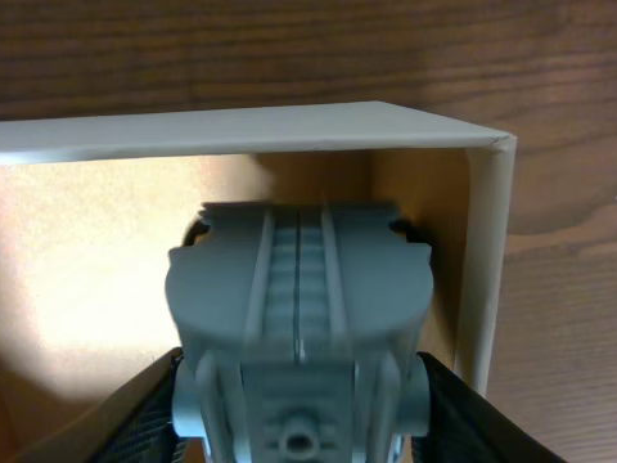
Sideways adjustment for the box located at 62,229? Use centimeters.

I'd say 10.3 centimeters to the left.

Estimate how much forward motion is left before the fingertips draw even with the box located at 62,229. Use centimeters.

About 9.0 centimeters, forward only.

